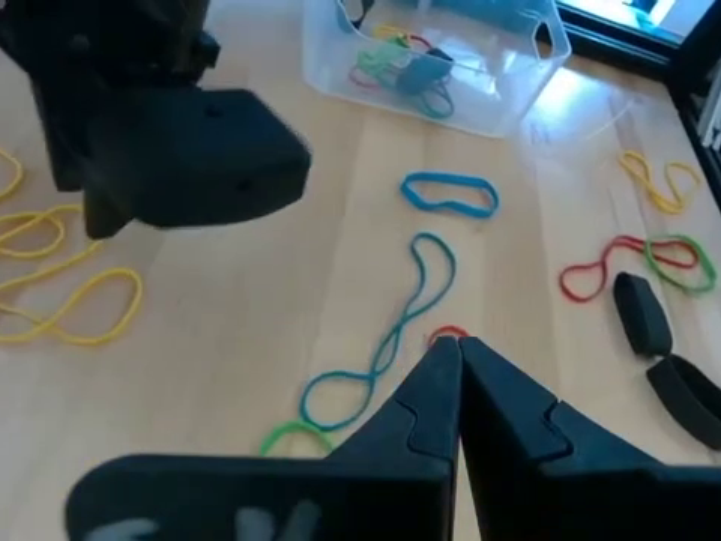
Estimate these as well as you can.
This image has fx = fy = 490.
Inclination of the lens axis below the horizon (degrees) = 53
